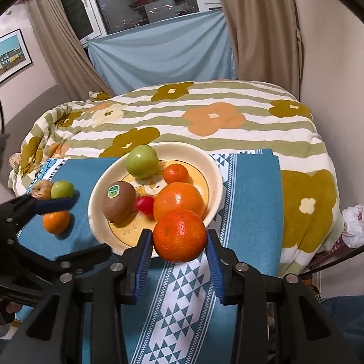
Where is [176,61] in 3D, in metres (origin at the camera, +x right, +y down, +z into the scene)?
(-0.041, -1.028, 1.207)

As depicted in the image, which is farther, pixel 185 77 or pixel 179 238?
pixel 185 77

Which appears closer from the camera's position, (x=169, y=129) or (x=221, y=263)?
(x=221, y=263)

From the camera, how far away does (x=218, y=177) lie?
0.727 ft

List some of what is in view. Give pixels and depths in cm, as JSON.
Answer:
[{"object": "dimpled orange tangerine", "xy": [179, 236], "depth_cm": 10.3}, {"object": "striped floral quilt", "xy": [219, 118], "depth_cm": 71.4}]

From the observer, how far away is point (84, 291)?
2.22 inches

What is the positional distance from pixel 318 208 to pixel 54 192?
0.625 m

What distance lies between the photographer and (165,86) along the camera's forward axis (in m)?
1.082

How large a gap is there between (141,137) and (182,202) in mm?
618

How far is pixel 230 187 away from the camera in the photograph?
245 mm

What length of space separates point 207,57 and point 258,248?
1.464 metres

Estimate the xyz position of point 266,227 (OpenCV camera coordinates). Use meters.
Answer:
(0.105, 0.055, 0.189)

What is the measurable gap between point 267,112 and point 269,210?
67.1cm

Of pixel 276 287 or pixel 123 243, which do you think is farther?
pixel 123 243

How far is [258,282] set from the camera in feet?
0.199

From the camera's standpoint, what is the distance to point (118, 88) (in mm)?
1470

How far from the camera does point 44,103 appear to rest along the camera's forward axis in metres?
1.089

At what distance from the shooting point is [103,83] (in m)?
1.385
